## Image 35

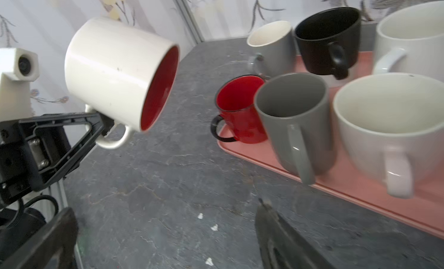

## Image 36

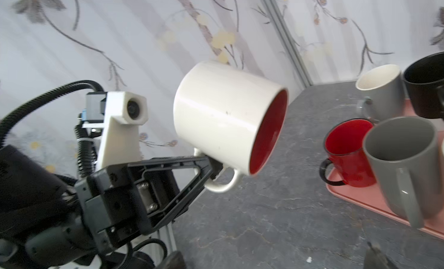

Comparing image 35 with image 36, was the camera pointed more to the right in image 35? Yes.
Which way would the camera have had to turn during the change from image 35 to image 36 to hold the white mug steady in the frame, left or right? Right.
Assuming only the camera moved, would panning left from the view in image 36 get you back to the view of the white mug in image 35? No.
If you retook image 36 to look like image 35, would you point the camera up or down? Down.
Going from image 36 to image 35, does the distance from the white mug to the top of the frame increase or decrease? Decrease.
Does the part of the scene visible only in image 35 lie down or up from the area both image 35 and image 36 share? Down.
